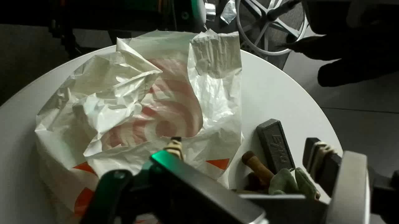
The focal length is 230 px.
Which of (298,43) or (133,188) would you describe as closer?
(133,188)

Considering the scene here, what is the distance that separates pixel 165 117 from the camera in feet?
1.526

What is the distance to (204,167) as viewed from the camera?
1.032ft

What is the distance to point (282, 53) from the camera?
60.46 inches

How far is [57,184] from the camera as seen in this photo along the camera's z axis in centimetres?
36.7

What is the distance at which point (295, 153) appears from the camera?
0.556m

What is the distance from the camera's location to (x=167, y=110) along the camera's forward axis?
46.6 cm

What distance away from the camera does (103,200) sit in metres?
0.086

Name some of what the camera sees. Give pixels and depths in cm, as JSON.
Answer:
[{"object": "black eraser", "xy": [274, 146], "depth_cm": 50.7}]

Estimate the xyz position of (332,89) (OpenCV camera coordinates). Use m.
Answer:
(0.700, -0.125, 1.213)

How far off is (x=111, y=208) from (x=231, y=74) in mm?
283

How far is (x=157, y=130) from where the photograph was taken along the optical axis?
46.2 cm

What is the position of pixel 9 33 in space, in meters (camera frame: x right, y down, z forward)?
(-1.037, -0.436, 1.247)

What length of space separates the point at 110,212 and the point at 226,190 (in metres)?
0.042

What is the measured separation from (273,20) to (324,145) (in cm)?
152.1

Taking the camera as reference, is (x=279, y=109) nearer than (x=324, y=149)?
No

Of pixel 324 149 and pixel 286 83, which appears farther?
pixel 286 83

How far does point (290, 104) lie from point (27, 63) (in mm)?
1397
